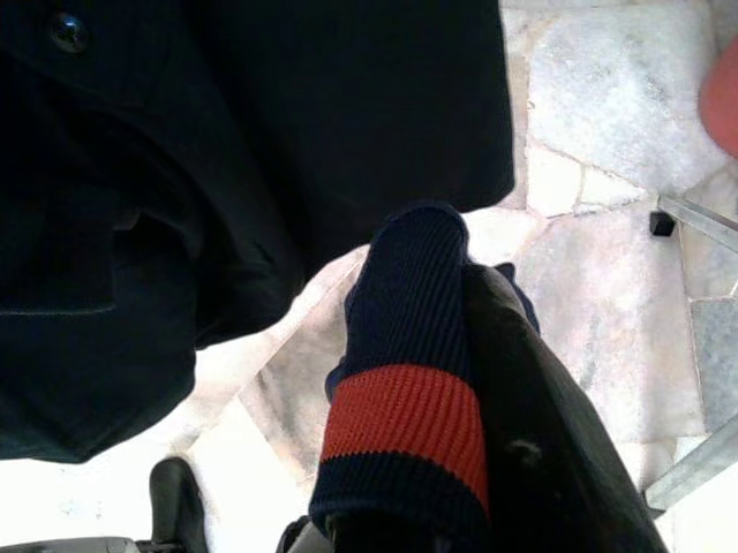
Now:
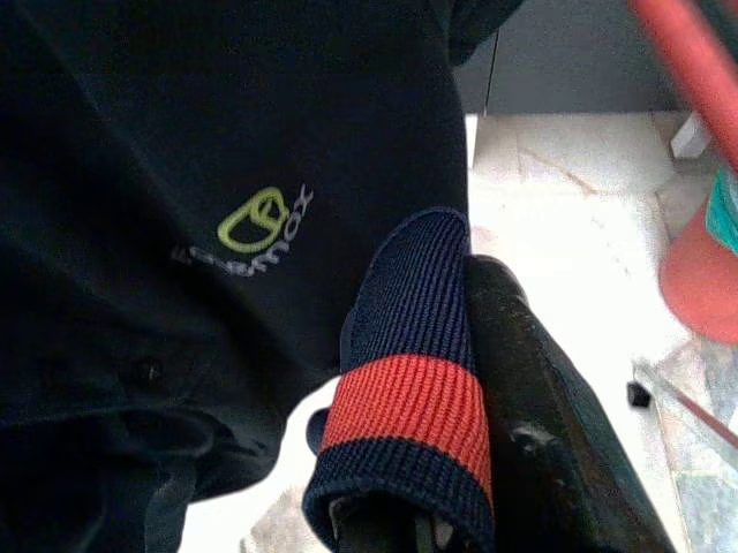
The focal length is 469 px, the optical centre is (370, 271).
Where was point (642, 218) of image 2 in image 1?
[689, 29]
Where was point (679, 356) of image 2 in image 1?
[711, 182]
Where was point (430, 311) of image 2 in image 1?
on the gripper
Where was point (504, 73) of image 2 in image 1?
out of view
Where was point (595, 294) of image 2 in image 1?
[624, 120]
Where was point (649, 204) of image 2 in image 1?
[699, 13]
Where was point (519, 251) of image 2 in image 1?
[541, 77]
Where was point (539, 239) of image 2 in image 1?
[564, 61]
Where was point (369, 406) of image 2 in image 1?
on the gripper
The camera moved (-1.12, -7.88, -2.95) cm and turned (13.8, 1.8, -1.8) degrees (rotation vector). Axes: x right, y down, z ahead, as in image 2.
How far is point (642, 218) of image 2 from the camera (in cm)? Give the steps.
Same point in image 1: (689, 29)
Lens distortion: small
With the camera's turn undone = (689, 29) rotated by (-13.8, -1.8, 1.8) degrees = (648, 170)
Shift in y = 170 − 218 = -48 px
Pixels from centre = 170 − 271 = -101 px
Depth = (focal length × move down − pixels from centre × move ahead) / shift = (469 × (-7.88) − (-101) × (-2.95)) / (-48) = (-3695.72 − 297.95) / (-48) = -3993.67 / (-48) = 83.2 cm
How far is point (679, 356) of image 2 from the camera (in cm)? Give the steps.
Same point in image 1: (711, 182)
Lens distortion: small
With the camera's turn undone = (711, 182) rotated by (-13.8, -1.8, 1.8) degrees = (685, 307)
Shift in y = 307 − 356 = -49 px
Pixels from centre = 307 − 271 = 36 px
Depth = (focal length × move down − pixels from centre × move ahead) / shift = (469 × (-7.88) − 36 × (-2.95)) / (-49) = (-3695.72 − (-106.2)) / (-49) = -3589.52 / (-49) = 73.3 cm
